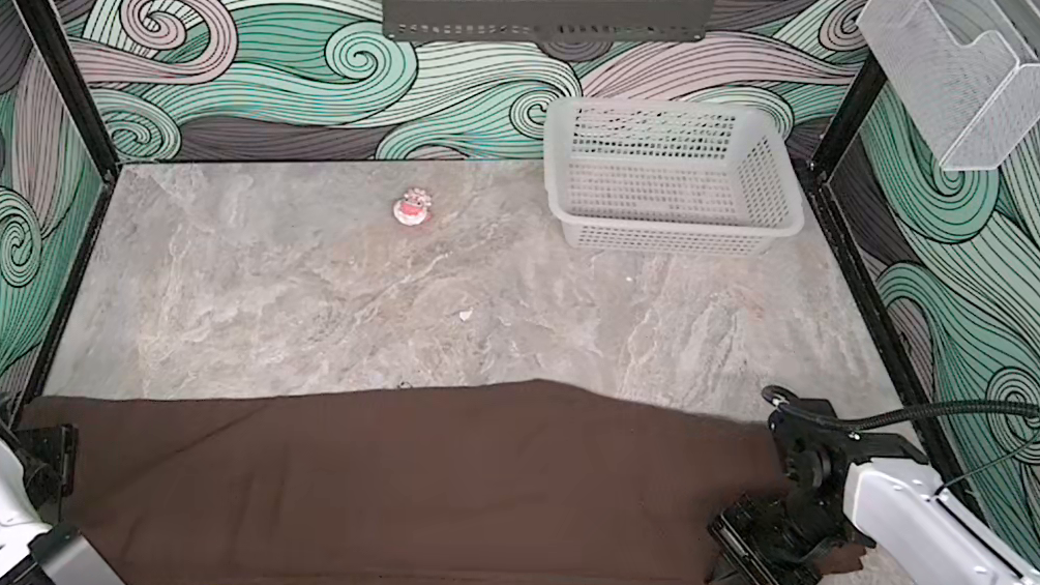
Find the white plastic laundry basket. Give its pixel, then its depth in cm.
(625, 175), 123.0 cm
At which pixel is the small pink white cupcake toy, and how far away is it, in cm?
(414, 209), 114.7 cm
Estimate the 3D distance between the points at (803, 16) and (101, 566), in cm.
110.0
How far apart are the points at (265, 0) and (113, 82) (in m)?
0.299
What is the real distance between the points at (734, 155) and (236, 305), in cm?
81.4
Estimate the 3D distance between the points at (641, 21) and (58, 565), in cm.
83.8
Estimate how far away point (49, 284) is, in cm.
110.5
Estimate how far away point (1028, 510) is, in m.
0.864
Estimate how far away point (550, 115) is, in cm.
118.6
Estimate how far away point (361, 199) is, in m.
1.214
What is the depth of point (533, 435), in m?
0.926
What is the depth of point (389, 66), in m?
1.161
